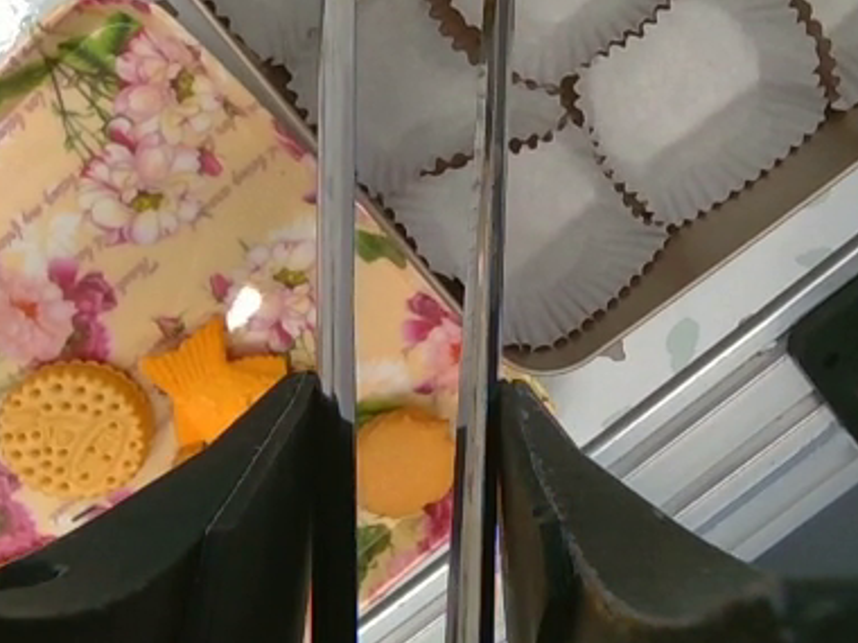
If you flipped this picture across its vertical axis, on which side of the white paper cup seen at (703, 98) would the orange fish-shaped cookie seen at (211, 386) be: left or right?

right

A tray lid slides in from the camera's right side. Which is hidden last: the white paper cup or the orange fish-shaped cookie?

the orange fish-shaped cookie

